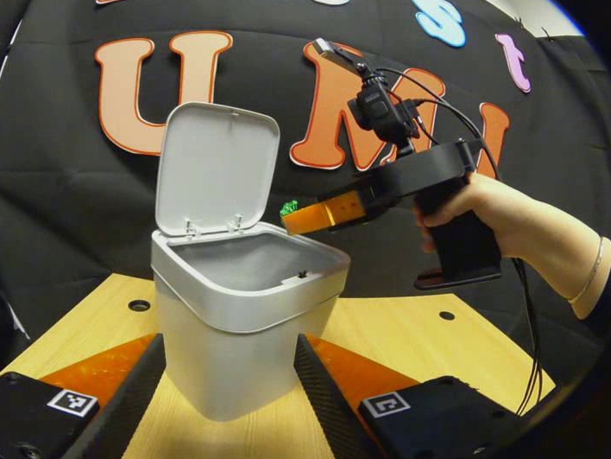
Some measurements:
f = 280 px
The spot at (150, 188) is farther from the camera than the spot at (234, 318) by 32.8 centimetres.
The spot at (135, 296) is farther from the camera than the spot at (199, 186) by 21.4 centimetres.
The spot at (191, 204) is farther from the camera than the spot at (79, 382) by 31.7 centimetres.
Measured point to point, the spot at (135, 296) and the spot at (191, 204) are 42.0 centimetres apart.
Along the camera's viewing axis, the spot at (249, 52) is 47.6 centimetres out.
The actual distance between the spot at (234, 318) and the spot at (199, 186) is close to 23.7 centimetres.
